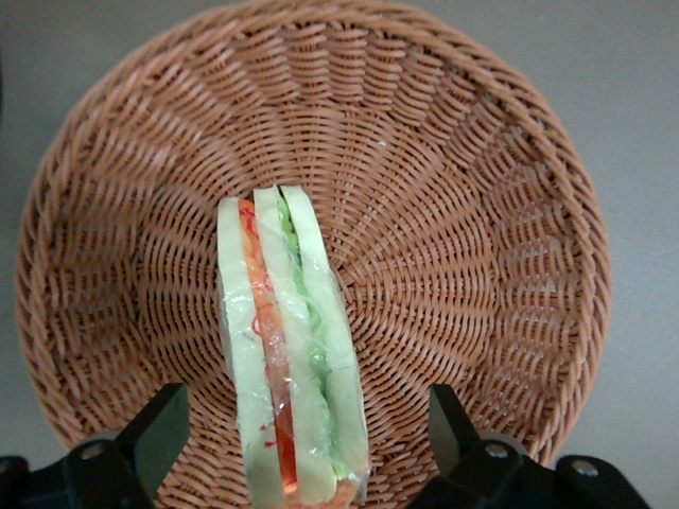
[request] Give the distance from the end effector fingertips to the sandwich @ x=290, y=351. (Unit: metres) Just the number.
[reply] 0.018
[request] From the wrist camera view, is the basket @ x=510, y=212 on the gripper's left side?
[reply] No.
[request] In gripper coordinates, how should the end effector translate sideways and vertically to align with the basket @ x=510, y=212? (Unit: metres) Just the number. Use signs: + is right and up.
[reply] (0.107, 0.067)
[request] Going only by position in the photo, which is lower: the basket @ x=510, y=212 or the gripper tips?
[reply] The gripper tips.
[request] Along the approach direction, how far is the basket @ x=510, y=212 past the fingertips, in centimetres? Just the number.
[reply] 7.7
